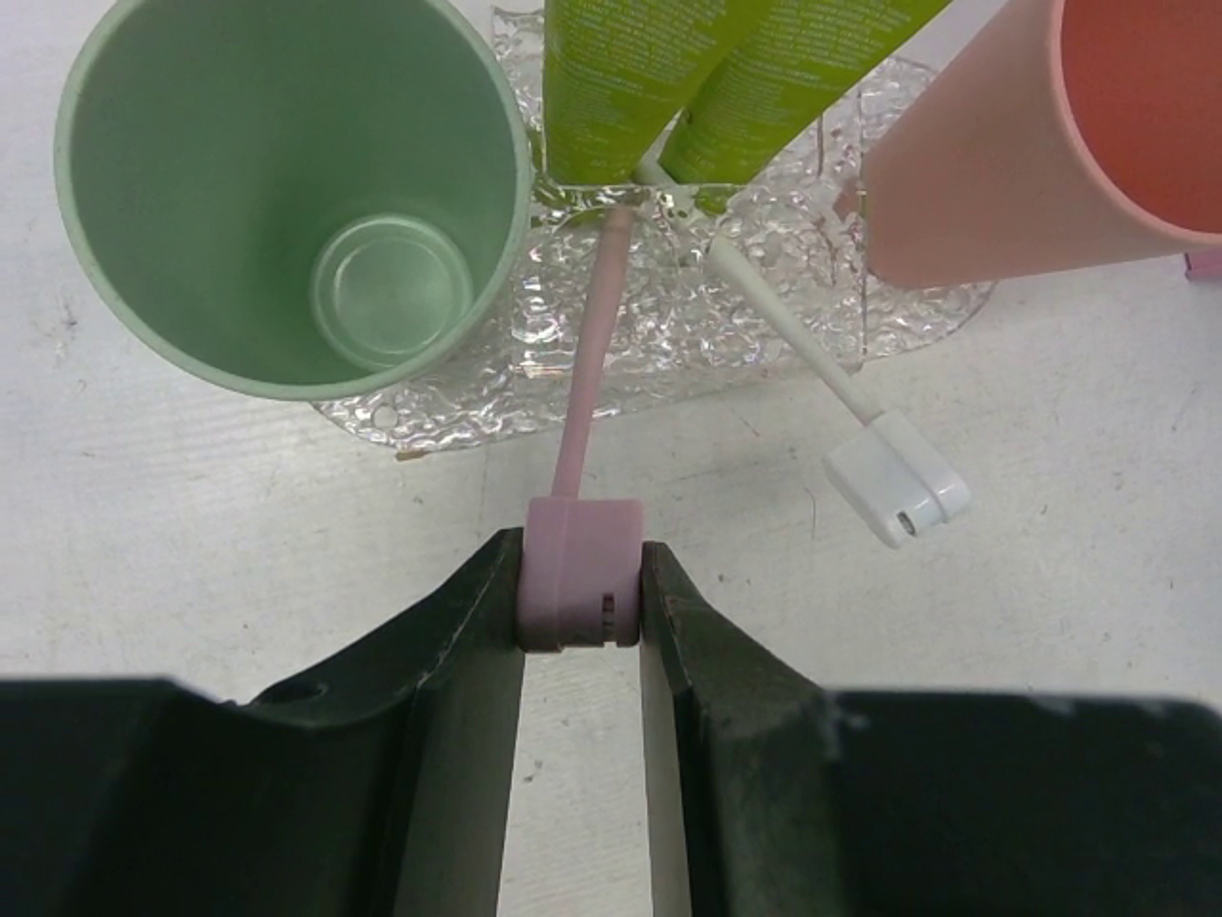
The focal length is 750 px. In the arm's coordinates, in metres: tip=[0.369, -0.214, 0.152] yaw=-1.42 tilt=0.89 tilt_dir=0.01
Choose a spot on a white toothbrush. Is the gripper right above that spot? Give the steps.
White toothbrush: pixel (821, 365)
Spot straight below the gripper: (581, 553)
Offset right in the image ≈ 0.065 m
Offset up in the image ≈ 0.043 m
Image right, in the arm's axes = (cos(yaw), sin(yaw)) = (cos(-1.42), sin(-1.42)) = (0.150, -0.989)
Image up, in the arm's axes = (-sin(yaw), cos(yaw)) = (0.989, 0.150)
Move = offset right × image right + offset up × image up = 0.065 × (0.150, -0.989) + 0.043 × (0.989, 0.150) = (0.052, -0.058) m
Target = tip + move = (0.369, -0.214) + (0.052, -0.058) = (0.421, -0.272) m
Length of the move = √(0.052² + (-0.058)²) = 0.078 m
Lined up (within 0.02 m)? 0.078 ≥ 0.02, so no
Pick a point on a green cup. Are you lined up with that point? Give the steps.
Green cup: pixel (285, 191)
Spot straight below the gripper: (581, 553)
Offset right in the image ≈ -0.077 m
Offset up in the image ≈ 0.096 m
Image right, in the arm's axes = (cos(yaw), sin(yaw)) = (cos(-1.42), sin(-1.42)) = (0.150, -0.989)
Image up, in the arm's axes = (-sin(yaw), cos(yaw)) = (0.989, 0.150)
Move = offset right × image right + offset up × image up = -0.077 × (0.150, -0.989) + 0.096 × (0.989, 0.150) = (0.083, 0.091) m
Target = tip + move = (0.369, -0.214) + (0.083, 0.091) = (0.452, -0.123) m
Length of the move = √(0.083² + 0.091²) = 0.123 m
Lined up (within 0.02 m)? 0.123 ≥ 0.02, so no
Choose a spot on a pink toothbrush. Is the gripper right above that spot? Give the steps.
Pink toothbrush: pixel (590, 365)
Spot straight below the gripper: (581, 553)
Offset right in the image ≈ 0.006 m
Offset up in the image ≈ 0.041 m
Image right, in the arm's axes = (cos(yaw), sin(yaw)) = (cos(-1.42), sin(-1.42)) = (0.150, -0.989)
Image up, in the arm's axes = (-sin(yaw), cos(yaw)) = (0.989, 0.150)
Move = offset right × image right + offset up × image up = 0.006 × (0.150, -0.989) + 0.041 × (0.989, 0.150) = (0.041, 0.000) m
Target = tip + move = (0.369, -0.214) + (0.041, 0.000) = (0.410, -0.214) m
Length of the move = √(0.041² + 0.000²) = 0.041 m
Lined up (within 0.02 m)? 0.041 ≥ 0.02, so no
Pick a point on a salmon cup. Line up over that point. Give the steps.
Salmon cup: pixel (1070, 134)
Spot straight below the gripper: (581, 553)
Offset right in the image ≈ 0.109 m
Offset up in the image ≈ 0.091 m
Image right, in the arm's axes = (cos(yaw), sin(yaw)) = (cos(-1.42), sin(-1.42)) = (0.150, -0.989)
Image up, in the arm's axes = (-sin(yaw), cos(yaw)) = (0.989, 0.150)
Move = offset right × image right + offset up × image up = 0.109 × (0.150, -0.989) + 0.091 × (0.989, 0.150) = (0.106, -0.094) m
Target = tip + move = (0.369, -0.214) + (0.106, -0.094) = (0.475, -0.308) m
Length of the move = √(0.106² + (-0.094)²) = 0.142 m
Lined up before the move (within 0.02 m)? 0.142 ≥ 0.02, so no
